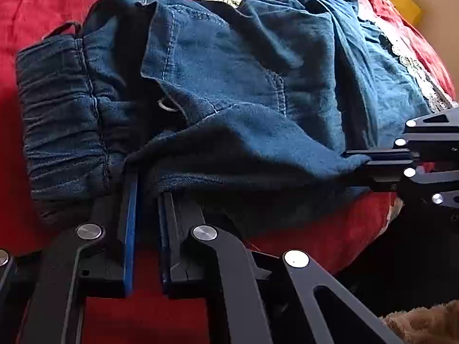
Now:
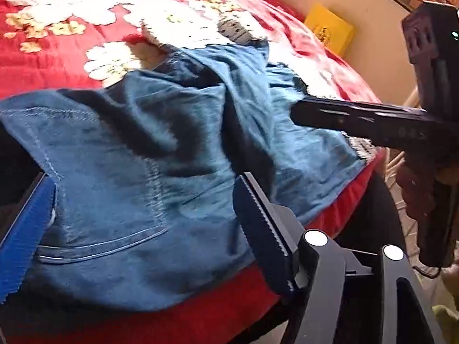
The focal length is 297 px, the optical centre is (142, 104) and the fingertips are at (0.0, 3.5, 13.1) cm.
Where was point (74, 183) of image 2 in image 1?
[209, 86]
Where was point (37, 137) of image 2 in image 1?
[176, 35]
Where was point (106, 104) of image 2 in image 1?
[236, 14]
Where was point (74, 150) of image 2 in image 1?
[207, 54]
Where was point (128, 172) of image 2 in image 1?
[256, 81]
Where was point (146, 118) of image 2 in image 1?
[270, 33]
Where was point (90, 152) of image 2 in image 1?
[222, 58]
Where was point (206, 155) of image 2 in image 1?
[326, 70]
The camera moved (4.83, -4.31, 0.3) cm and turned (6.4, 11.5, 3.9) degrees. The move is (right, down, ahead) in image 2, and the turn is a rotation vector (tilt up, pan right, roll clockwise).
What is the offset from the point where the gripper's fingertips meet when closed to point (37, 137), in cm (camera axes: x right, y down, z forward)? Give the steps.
Same point in image 1: (176, 35)
Lens distortion: too large to triangulate
Depth by eye ~ 17.0 cm
Right of the camera ~ -6.3 cm
Down from the camera ~ 2.0 cm
From the fingertips = (right, down, depth) - fingertips = (-6.3, 2.0, 17.0) - (0.0, 3.5, 13.1) = (-6.3, -1.5, 3.9) cm
Between the fingers? no
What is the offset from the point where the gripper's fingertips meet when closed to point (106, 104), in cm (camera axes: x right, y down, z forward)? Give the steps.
Same point in image 1: (236, 14)
Lens distortion: too large to triangulate
Depth by eye ~ 21.9 cm
Right of the camera = (x - centre x) * depth / focal length = (106 - 142) * 21.9 / 297 = -2.7 cm
Down from the camera = (y - centre y) * depth / focal length = (104 - 104) * 21.9 / 297 = 0.0 cm
From the fingertips = (right, down, depth) - fingertips = (-2.7, 0.0, 21.9) - (0.0, 3.5, 13.1) = (-2.7, -3.5, 8.8) cm
Between the fingers? no
